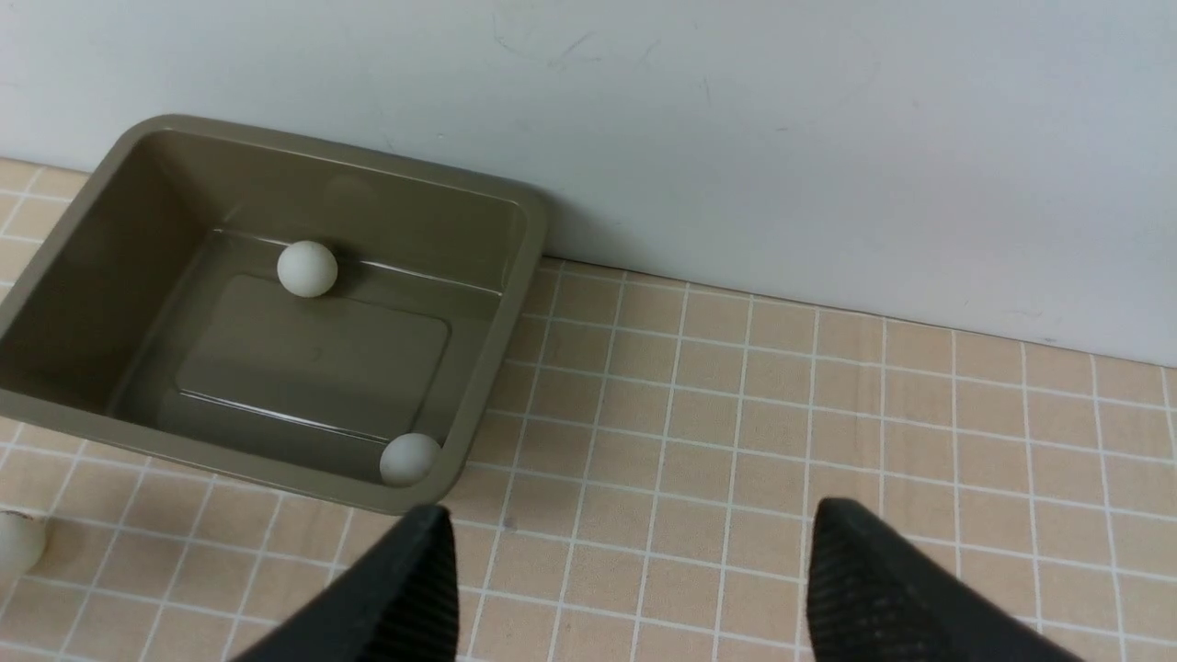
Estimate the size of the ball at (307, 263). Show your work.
Real span: about 4.0 cm
Edge pixels: (307, 241), (307, 297)
Span in the image = 297 - 241 = 56 px
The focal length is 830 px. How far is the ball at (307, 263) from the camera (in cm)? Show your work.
Depth = focal length * real span / span in the image = 830 * 4.0 / 56 = 59.3 cm
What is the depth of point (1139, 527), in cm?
52.9
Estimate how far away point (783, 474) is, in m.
0.548
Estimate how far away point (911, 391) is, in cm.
57.5
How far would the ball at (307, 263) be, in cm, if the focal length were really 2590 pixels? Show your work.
Depth = focal length * real span / span in the image = 2590 * 4.0 / 56 = 185.0 cm
